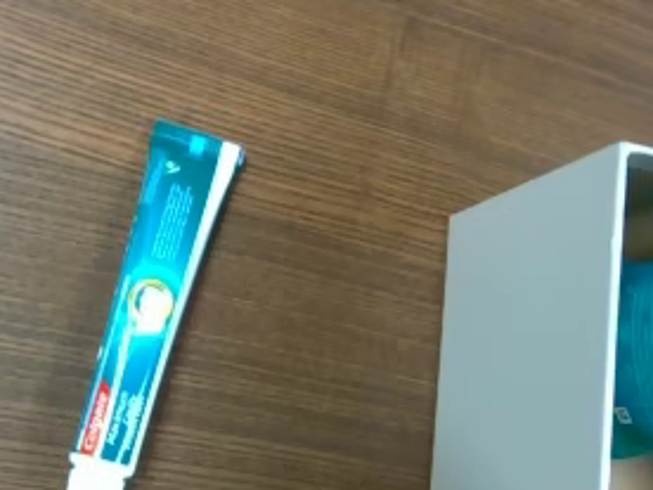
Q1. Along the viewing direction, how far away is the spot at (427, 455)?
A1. 29.6 cm

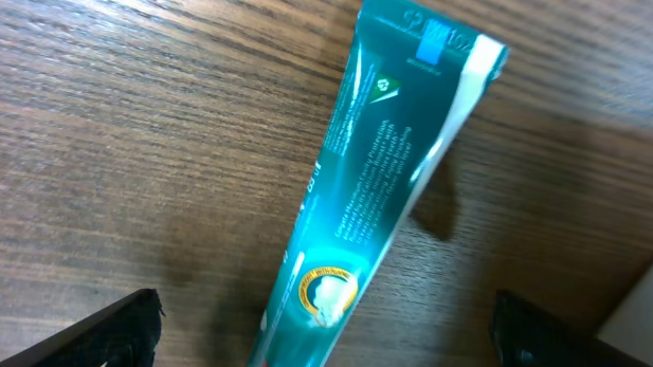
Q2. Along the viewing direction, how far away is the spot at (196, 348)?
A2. 11.6 cm

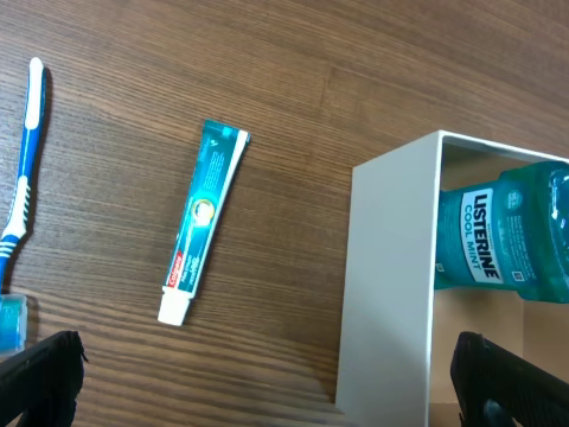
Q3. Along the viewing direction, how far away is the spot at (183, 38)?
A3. 28.3 cm

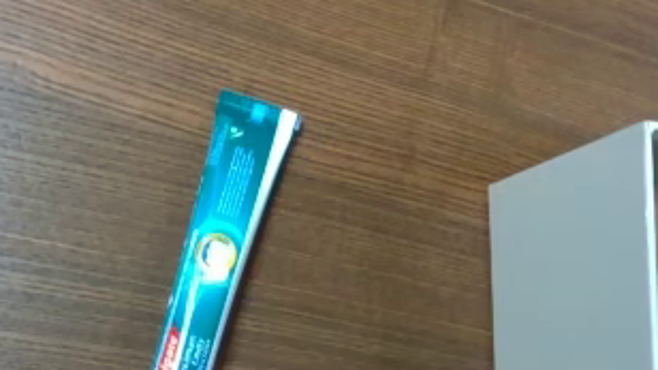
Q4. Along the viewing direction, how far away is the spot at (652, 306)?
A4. 19.9 cm

